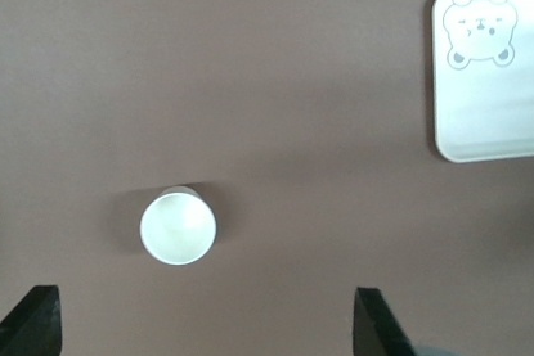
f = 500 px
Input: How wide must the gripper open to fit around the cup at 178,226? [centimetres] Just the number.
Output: 8.0
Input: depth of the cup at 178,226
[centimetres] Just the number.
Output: 53.9
